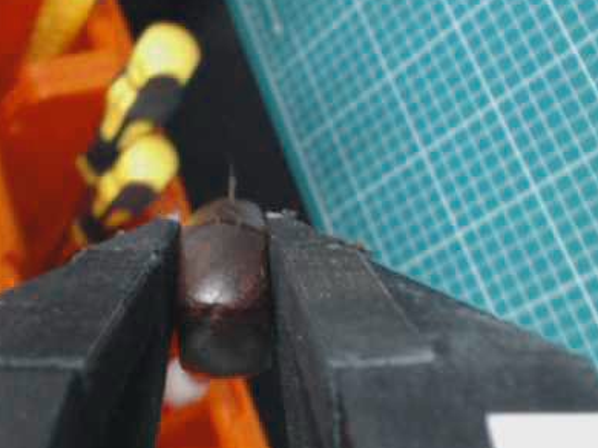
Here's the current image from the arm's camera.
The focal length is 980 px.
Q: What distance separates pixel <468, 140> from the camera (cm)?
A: 52.9
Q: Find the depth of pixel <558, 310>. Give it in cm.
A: 11.4
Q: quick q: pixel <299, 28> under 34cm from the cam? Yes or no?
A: No.
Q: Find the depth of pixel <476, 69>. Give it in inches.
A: 20.7
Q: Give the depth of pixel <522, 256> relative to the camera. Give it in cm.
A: 13.5
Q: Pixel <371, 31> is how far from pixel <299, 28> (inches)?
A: 2.3
